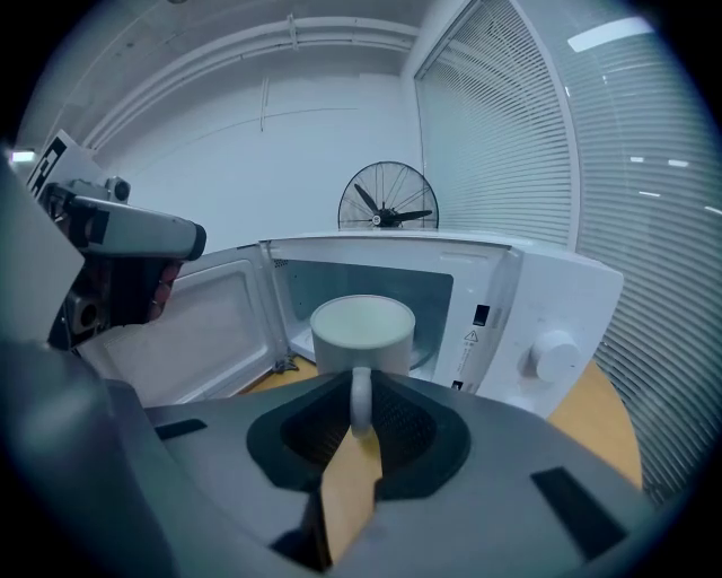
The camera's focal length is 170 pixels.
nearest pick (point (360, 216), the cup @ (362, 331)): cup @ (362, 331)
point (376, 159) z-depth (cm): 128
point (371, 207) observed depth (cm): 113
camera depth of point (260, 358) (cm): 29
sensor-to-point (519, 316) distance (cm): 10
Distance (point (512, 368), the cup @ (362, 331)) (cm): 14
